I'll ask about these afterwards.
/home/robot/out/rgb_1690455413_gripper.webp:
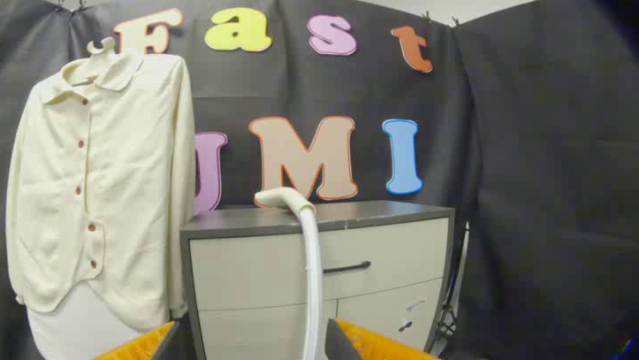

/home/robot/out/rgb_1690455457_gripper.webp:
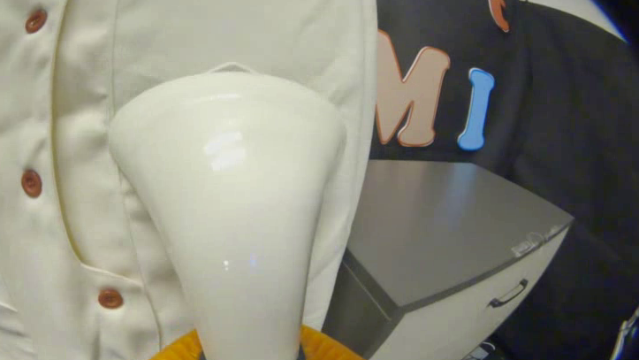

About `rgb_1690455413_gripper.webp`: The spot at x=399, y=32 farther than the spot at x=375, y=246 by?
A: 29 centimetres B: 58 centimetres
B
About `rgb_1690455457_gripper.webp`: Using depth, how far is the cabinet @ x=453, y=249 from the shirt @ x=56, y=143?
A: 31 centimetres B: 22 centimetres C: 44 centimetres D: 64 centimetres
A
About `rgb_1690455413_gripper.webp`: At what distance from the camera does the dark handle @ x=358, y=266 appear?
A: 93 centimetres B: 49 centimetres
B
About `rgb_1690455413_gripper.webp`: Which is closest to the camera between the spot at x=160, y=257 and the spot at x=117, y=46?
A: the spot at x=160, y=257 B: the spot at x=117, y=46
A
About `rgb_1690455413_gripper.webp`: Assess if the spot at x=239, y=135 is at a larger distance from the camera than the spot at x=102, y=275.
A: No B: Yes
B
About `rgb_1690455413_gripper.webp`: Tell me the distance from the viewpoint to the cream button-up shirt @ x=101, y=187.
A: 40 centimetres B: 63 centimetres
A
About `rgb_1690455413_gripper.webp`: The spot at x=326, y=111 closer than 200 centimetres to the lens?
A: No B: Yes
B
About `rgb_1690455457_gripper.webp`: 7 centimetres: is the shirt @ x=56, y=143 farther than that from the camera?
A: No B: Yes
B
